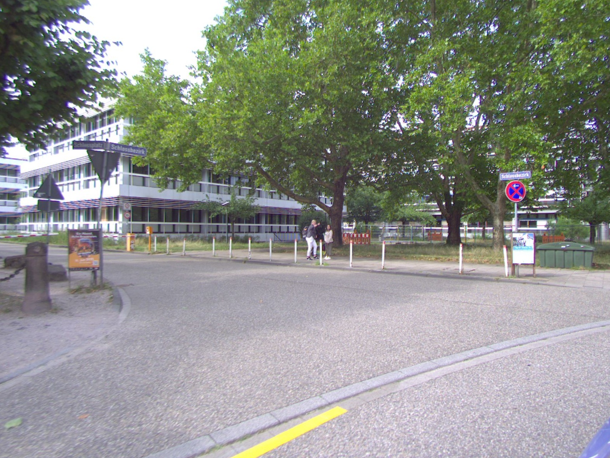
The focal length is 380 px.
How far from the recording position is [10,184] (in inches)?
2452

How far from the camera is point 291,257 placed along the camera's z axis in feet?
57.9

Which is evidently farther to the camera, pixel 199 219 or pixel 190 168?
pixel 199 219

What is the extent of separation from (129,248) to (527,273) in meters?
21.0

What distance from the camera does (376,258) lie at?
17.2 m

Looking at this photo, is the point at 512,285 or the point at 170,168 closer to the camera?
the point at 512,285

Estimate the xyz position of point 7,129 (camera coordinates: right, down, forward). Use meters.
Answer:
(-5.71, -1.85, 7.51)

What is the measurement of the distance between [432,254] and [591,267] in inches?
232

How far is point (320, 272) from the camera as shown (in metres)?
12.2

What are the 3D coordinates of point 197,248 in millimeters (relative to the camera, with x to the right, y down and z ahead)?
(-6807, 1194, 24461)

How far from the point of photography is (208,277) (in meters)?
11.1

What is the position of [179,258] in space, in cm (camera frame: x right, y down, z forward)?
(-578, 132, 1791)

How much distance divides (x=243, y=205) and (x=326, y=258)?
17105 mm

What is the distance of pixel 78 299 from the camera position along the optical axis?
7.68m

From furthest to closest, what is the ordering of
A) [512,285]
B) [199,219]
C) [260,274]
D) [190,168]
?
[199,219] → [190,168] → [260,274] → [512,285]

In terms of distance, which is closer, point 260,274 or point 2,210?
point 260,274

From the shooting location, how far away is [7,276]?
7794 mm

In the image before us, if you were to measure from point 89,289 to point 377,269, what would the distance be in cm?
828

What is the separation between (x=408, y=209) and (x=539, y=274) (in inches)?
1508

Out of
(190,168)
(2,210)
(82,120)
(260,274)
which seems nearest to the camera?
(82,120)

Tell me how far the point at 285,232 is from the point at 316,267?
2974 centimetres

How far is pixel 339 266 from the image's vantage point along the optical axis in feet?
44.7

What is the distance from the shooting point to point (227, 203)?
34026 mm
